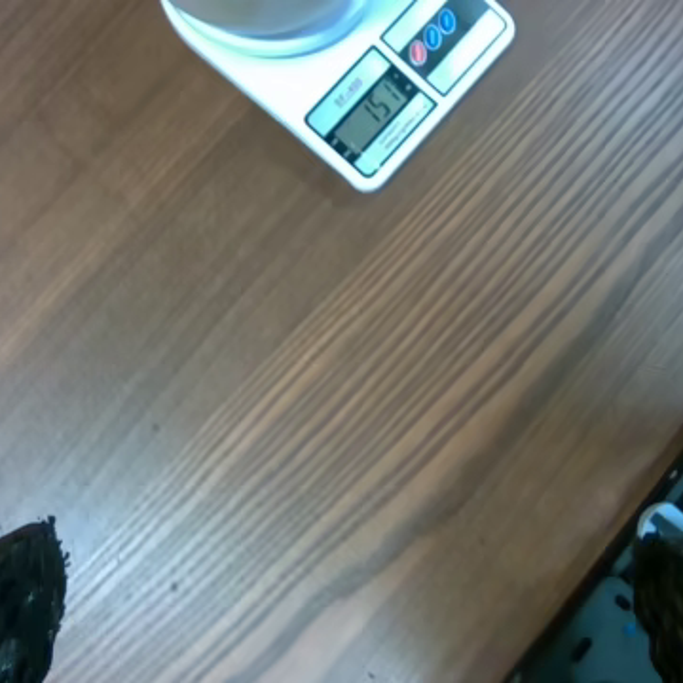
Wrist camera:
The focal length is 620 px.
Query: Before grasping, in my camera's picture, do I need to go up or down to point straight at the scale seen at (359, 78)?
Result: up
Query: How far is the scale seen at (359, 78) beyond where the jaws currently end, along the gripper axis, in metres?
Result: 0.341 m
